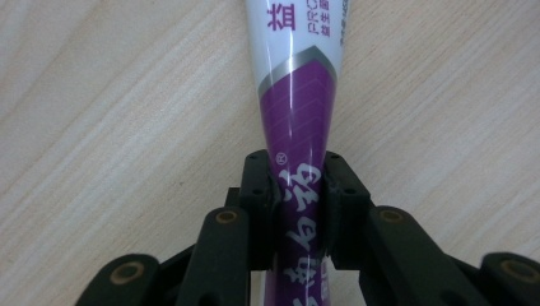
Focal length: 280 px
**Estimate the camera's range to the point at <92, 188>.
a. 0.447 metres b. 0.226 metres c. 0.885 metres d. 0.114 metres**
d.

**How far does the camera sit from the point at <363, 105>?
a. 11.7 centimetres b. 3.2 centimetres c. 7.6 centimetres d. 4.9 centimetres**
a.

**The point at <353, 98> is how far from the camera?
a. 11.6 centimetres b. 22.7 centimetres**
a.

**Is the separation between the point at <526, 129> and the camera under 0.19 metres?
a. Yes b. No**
a.

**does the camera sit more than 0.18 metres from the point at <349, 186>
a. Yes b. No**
b.

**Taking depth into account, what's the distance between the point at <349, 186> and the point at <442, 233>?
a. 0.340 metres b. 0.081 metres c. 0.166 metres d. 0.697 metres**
b.

